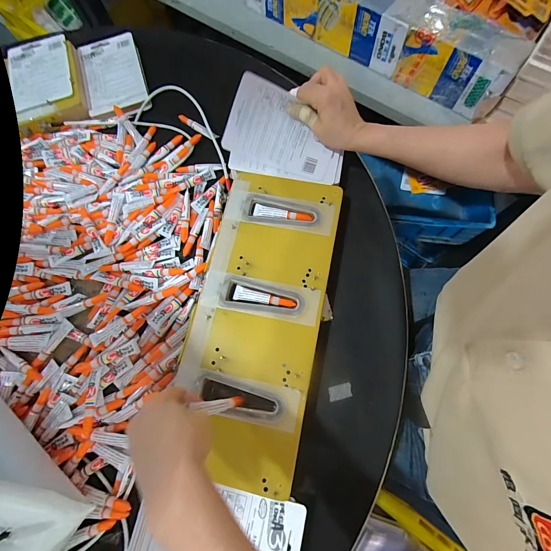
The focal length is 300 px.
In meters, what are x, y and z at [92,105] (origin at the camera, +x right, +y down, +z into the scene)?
(-0.337, -0.314, 0.560)

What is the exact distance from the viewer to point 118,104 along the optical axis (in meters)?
0.559

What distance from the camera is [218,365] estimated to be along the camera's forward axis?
0.391 m

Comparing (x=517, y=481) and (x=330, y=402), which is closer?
(x=517, y=481)

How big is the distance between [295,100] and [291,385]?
1.286 feet

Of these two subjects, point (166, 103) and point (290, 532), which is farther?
point (166, 103)

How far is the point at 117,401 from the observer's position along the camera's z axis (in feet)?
1.355

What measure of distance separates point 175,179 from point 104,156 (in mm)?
139

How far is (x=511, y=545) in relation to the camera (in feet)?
0.613

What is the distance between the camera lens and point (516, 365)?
0.194 m

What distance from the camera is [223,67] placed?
0.629m

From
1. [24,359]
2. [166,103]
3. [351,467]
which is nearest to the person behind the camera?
[351,467]

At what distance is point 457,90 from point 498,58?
0.062 m

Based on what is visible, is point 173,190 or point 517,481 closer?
point 517,481

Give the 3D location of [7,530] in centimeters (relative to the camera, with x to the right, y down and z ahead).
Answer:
(-27.5, 26.1, 31.1)

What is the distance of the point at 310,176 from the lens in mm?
463

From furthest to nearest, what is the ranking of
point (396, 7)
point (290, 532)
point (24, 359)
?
1. point (396, 7)
2. point (24, 359)
3. point (290, 532)

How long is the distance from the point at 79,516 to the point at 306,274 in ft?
1.253

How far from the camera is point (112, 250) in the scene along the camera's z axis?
1.550ft

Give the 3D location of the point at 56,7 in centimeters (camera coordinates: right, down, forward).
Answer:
(-99.1, -121.2, 137.7)

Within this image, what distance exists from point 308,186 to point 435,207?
1.675 feet

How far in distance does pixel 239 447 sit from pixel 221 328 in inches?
5.63

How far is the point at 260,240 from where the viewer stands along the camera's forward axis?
43.6 centimetres
